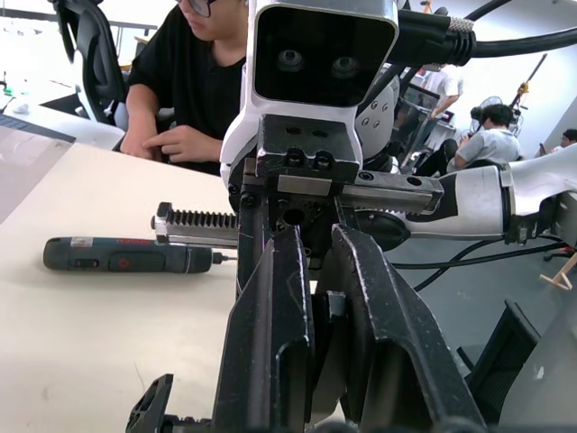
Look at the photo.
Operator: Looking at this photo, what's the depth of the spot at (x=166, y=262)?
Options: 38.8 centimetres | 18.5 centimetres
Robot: 38.8 centimetres
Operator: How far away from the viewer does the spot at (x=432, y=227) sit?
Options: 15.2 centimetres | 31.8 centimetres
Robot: 31.8 centimetres
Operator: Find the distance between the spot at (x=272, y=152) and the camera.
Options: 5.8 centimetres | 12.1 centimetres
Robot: 12.1 centimetres
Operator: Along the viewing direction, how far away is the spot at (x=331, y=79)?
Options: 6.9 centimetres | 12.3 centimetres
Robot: 12.3 centimetres
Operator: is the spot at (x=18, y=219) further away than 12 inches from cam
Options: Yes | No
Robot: Yes
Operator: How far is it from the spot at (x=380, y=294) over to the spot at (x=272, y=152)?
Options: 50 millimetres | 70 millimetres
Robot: 70 millimetres
